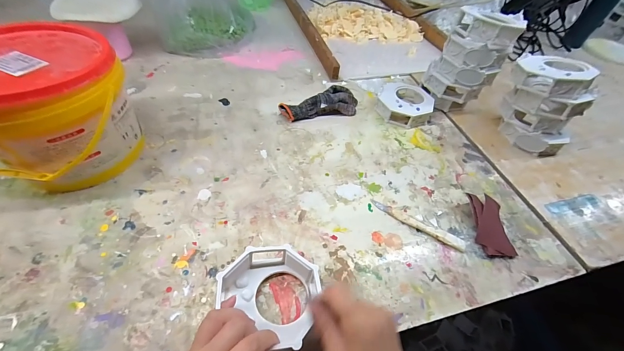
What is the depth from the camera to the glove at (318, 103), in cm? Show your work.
Edges: (278, 107), (357, 99)
Actual size parallel to the image plane ≈ 16.7 cm
Size in the image = sqrt((357 - 278)^2 + (107 - 99)^2) = 79 px
Focal length ≈ 270 px
Distance = focal length * actual size / size in the image = 270 * 16.7 / 79 = 57.1 cm
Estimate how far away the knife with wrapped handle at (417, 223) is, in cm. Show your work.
Edges: (371, 200), (466, 248)
Actual size parallel to the image plane ≈ 16.4 cm
Size in the image = sqrt((466 - 371)^2 + (248 - 200)^2) = 106 px
Distance = focal length * actual size / size in the image = 270 * 16.4 / 106 = 41.8 cm
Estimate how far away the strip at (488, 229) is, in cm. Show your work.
Edges: (469, 193), (493, 257)
Actual size parallel to the image plane ≈ 10.5 cm
Size in the image = sqrt((493 - 469)^2 + (257 - 193)^2) = 68 px
Distance = focal length * actual size / size in the image = 270 * 10.5 / 68 = 41.7 cm
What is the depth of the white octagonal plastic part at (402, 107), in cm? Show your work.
Edges: (376, 104), (434, 104)
Actual size parallel to the image plane ≈ 12.8 cm
Size in the image = 434 - 376 = 58 px
Distance = focal length * actual size / size in the image = 270 * 12.8 / 58 = 59.6 cm
